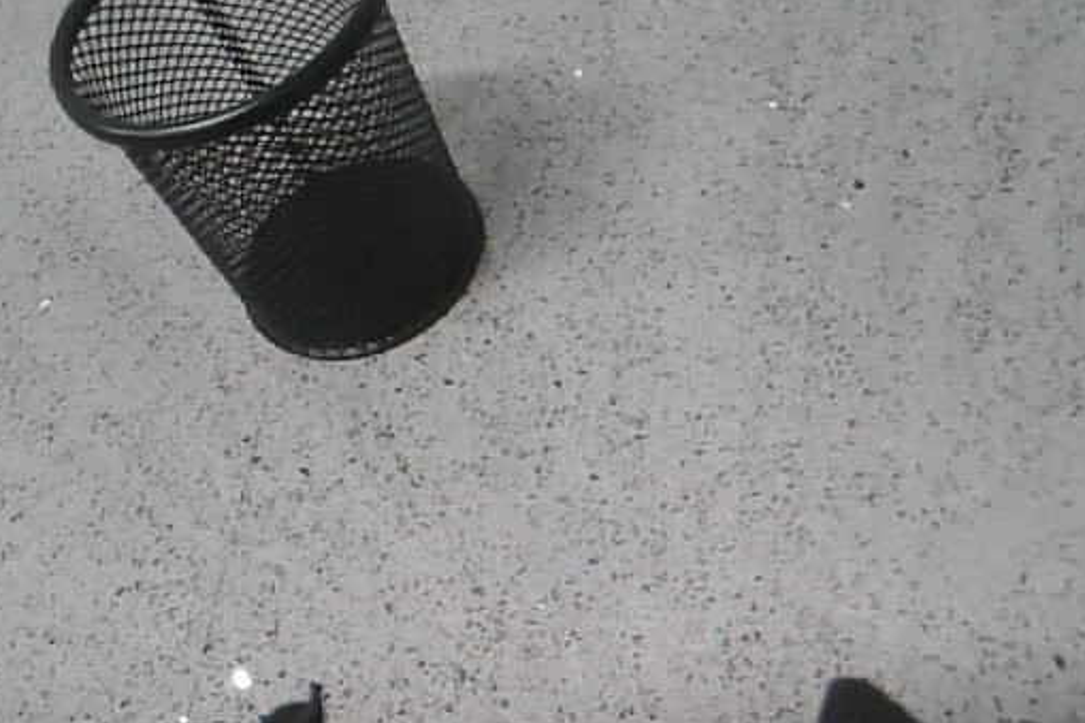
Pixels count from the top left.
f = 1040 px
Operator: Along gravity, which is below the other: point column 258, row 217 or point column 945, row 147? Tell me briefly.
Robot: Point column 945, row 147 is lower.
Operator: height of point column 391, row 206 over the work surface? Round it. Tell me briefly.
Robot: It's 4 cm up.
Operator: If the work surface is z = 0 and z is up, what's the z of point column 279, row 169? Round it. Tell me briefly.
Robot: Its height is 7 cm.
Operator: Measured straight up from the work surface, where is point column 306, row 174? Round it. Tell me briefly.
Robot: It's 7 cm up.
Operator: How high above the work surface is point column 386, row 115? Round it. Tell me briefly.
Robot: It's 7 cm up.
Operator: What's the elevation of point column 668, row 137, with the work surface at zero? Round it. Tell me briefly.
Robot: Its height is 0 cm.
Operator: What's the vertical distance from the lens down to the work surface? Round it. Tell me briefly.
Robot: It's 24 cm up.
